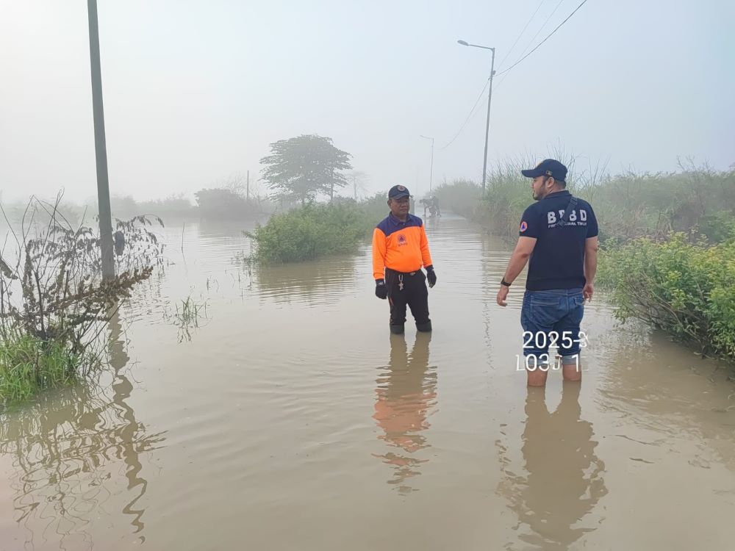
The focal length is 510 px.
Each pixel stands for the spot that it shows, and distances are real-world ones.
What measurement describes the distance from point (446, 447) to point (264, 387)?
1880mm

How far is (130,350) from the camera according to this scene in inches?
230

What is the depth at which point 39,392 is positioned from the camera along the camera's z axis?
4469 mm

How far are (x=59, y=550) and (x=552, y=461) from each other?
8.91 feet

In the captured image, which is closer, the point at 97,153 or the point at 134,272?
the point at 134,272

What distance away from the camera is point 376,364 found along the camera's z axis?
17.0 feet

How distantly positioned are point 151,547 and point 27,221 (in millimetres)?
33806

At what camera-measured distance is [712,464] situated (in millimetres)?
3020

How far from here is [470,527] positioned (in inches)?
99.4

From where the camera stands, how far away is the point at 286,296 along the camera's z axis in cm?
886

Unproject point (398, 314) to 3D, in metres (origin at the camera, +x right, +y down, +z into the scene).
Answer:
(0.36, 0.46, 6.05)

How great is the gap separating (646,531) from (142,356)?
4.94m

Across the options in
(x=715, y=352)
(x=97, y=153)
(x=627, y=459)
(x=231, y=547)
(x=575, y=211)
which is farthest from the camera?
(x=97, y=153)

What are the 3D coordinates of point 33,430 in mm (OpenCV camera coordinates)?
(-2494, 1160, 3822)

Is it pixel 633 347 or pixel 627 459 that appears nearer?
pixel 627 459

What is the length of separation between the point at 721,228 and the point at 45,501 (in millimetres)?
11883

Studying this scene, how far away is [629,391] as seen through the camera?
4215 millimetres

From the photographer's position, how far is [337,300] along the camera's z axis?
8375mm

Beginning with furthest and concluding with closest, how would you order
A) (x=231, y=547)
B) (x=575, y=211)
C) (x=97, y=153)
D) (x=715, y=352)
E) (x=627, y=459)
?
(x=97, y=153), (x=715, y=352), (x=575, y=211), (x=627, y=459), (x=231, y=547)

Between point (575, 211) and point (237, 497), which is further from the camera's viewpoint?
point (575, 211)

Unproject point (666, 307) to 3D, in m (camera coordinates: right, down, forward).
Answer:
(2.89, 0.31, 4.95)

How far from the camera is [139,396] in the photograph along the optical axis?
14.6 ft

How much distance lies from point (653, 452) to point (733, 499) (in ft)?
1.78
